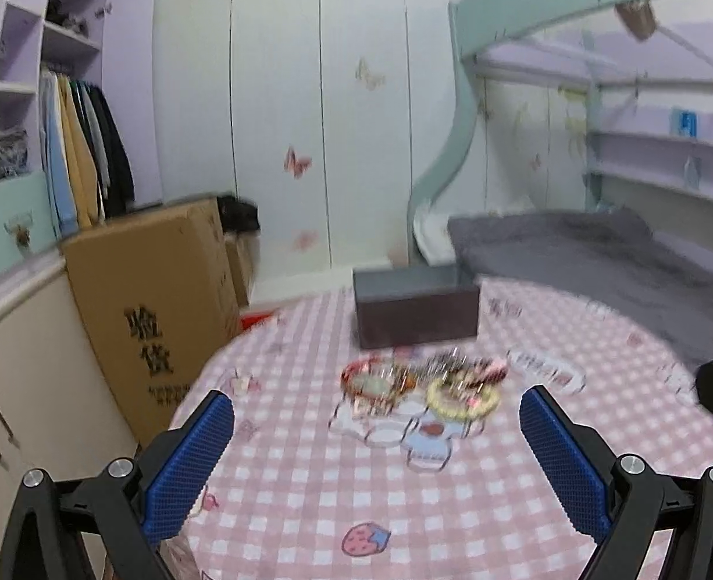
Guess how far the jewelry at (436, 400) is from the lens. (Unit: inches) Roughly 12.3 in
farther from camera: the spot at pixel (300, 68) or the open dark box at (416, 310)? The spot at pixel (300, 68)
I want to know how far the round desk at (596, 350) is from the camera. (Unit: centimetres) Roughly 34.5 cm
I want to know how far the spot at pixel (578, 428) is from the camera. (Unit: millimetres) Roughly 77 mm
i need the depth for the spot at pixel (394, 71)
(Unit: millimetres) Roughly 1388 mm
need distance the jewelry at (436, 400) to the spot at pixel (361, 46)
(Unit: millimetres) Roughly 1547 mm
